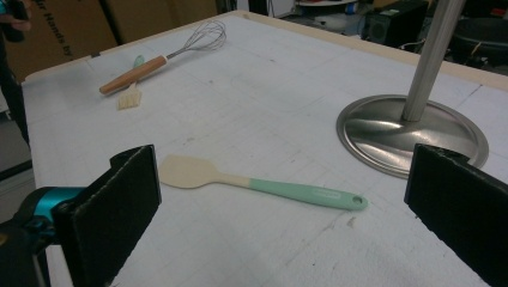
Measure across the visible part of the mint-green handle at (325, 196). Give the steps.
Actual size ≈ 10.5 cm
Edge pixels: (249, 184), (367, 204)
Apparent size = √((367 − 249)² + (204 − 184)²) = 120 px
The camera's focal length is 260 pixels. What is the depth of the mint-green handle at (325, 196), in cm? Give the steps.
Distance from the camera = focal length × actual size / apparent size = 260 × 10.5 / 120 = 22.8 cm
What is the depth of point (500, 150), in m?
0.254
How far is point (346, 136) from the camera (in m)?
0.288
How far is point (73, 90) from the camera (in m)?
0.457
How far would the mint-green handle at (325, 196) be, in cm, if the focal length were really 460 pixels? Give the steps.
Distance from the camera = focal length × actual size / apparent size = 460 × 10.5 / 120 = 40.2 cm
